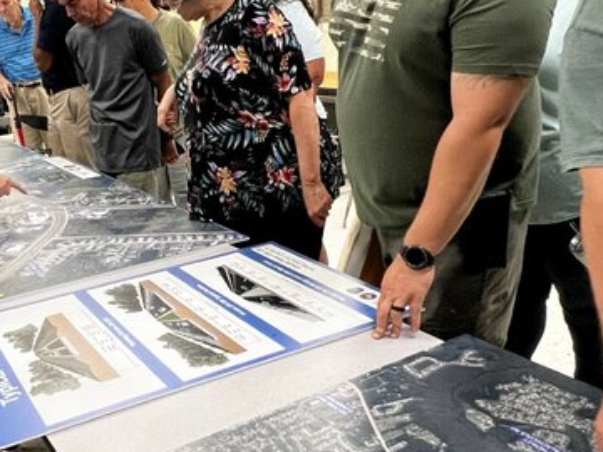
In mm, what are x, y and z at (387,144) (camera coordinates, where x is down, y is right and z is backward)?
(-170, 172, -1560)

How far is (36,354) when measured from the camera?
4.19 ft

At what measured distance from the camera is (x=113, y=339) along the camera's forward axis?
1336 millimetres

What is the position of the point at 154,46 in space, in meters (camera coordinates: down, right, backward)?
(-0.81, -0.66, -3.16)

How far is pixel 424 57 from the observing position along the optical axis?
146 cm

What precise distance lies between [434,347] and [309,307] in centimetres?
30

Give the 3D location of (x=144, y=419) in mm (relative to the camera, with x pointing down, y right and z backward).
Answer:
(296, -241, -1059)

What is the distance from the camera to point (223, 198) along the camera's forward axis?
208 cm

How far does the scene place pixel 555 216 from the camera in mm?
1870

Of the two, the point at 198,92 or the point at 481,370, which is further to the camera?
the point at 198,92

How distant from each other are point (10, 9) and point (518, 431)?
458cm

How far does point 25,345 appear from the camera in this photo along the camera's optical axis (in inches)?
51.7

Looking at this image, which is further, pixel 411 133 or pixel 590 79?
pixel 411 133

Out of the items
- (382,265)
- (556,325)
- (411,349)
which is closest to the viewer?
(411,349)

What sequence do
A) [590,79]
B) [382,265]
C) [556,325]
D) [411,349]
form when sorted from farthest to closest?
[556,325], [382,265], [411,349], [590,79]

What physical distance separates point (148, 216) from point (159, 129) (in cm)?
108

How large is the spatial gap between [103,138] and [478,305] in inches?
84.9

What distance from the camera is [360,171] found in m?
1.65

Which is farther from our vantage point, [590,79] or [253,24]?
[253,24]

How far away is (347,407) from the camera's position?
1.05 meters

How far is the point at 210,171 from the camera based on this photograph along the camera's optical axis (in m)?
2.07

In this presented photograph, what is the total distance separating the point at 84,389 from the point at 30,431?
0.14 meters

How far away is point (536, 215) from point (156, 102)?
6.34ft
